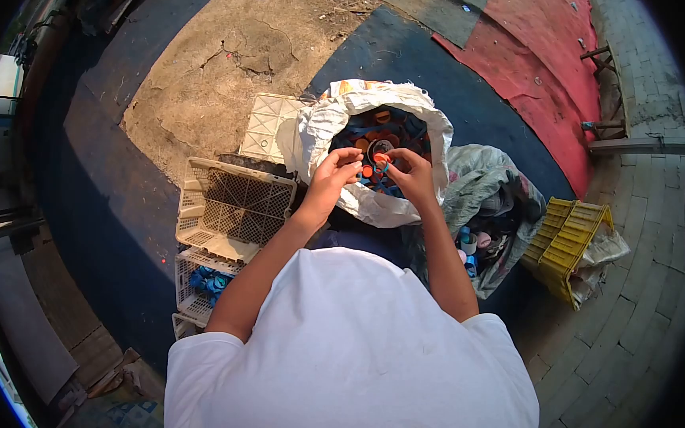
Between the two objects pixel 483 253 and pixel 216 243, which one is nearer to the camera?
pixel 483 253

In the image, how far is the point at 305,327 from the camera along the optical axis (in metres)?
0.227

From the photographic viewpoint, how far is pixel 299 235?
0.384 meters

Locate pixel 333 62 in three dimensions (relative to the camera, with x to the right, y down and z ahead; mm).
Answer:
(-46, -952, 1312)

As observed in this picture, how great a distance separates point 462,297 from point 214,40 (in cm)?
196.4

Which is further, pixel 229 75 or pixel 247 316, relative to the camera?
pixel 229 75

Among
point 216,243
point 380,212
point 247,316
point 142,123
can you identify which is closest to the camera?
point 247,316

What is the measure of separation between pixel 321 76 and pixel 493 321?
4.836 ft

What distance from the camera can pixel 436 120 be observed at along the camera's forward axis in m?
0.489

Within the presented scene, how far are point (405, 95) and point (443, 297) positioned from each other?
0.430 m

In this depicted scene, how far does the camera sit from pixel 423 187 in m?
0.444

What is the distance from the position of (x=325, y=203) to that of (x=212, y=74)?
1577mm

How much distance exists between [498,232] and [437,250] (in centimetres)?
56.2

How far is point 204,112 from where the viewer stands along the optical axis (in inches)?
52.19

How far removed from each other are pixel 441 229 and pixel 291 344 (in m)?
0.342

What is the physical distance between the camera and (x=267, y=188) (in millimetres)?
970

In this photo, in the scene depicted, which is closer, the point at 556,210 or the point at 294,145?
the point at 294,145

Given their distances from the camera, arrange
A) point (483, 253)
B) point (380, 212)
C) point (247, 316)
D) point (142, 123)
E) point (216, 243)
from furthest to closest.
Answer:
point (142, 123)
point (216, 243)
point (483, 253)
point (380, 212)
point (247, 316)

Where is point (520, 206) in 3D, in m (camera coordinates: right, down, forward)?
(0.655, -0.026, 0.717)

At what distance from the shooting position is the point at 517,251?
0.722 meters

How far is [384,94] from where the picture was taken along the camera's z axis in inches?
18.57

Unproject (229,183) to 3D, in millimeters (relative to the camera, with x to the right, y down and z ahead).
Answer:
(-487, -134, 972)

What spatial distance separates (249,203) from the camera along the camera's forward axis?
3.231ft
